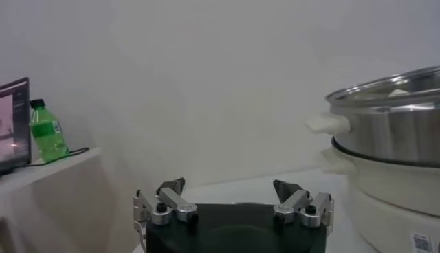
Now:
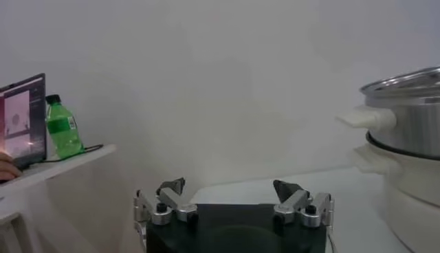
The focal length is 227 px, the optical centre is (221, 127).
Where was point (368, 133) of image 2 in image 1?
[333, 137]
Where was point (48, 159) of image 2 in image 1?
[32, 163]
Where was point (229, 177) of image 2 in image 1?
[213, 177]
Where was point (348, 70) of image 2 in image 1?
[322, 76]
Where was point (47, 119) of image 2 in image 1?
[31, 124]
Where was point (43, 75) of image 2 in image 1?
[27, 79]
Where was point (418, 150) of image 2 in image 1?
[367, 153]
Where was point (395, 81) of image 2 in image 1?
[357, 89]
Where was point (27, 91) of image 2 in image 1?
[10, 95]
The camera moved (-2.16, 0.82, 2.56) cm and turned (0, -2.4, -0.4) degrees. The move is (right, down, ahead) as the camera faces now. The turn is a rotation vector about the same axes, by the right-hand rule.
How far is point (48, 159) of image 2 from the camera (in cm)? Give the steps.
Match in image 1: (32, 163)
Lens distortion: small
Without the rotation = (32, 163) rotated by (0, 2.4, 0.4) degrees = (47, 161)
Shift in y = 161 − 159 = 2 px, too small to triangulate
Depth by eye ≈ 61.1 cm
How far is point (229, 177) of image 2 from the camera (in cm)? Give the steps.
Match in image 1: (213, 177)
Lens distortion: small
Without the rotation = (213, 177) rotated by (0, 2.4, 0.4) degrees = (222, 177)
Shift in x = 222 − 229 = -7 px, too small to triangulate
Depth by eye ≈ 70.3 cm
